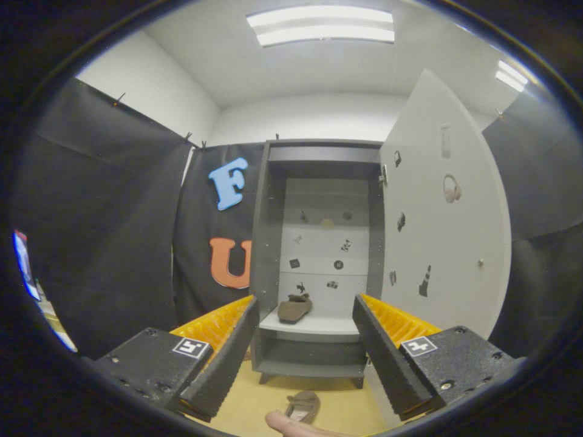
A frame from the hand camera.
<question>Which of these two is further from the camera: the spot at pixel (226,114), the spot at pixel (323,103)? Format: JSON</question>
<answer>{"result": "spot at pixel (226,114)"}</answer>
<question>Can you see a square black-and-white marker tag? Format: JSON</question>
<answer>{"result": true}</answer>
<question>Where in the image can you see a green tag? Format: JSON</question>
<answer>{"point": null}</answer>
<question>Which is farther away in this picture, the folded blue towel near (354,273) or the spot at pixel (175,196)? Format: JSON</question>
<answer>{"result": null}</answer>
